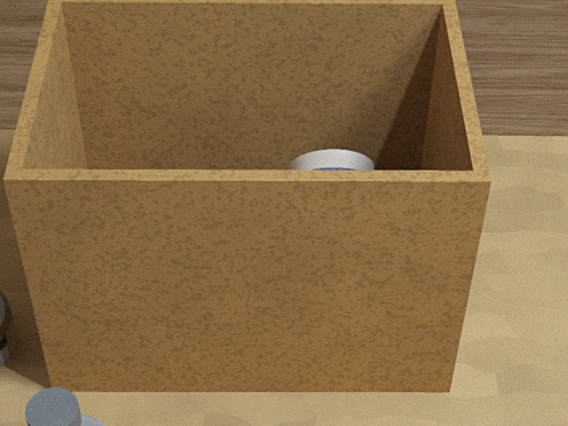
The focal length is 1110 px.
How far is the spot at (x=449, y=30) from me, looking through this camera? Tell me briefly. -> Close to 0.792 metres.
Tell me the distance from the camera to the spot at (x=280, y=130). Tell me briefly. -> 0.902 metres.
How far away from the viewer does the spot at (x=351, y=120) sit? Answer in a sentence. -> I'd estimate 0.894 metres.
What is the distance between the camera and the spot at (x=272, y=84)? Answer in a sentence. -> That's 0.868 metres.
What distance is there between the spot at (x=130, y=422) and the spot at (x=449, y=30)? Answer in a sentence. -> I get 0.368 metres.
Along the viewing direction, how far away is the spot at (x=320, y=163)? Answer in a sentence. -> That's 0.848 metres.
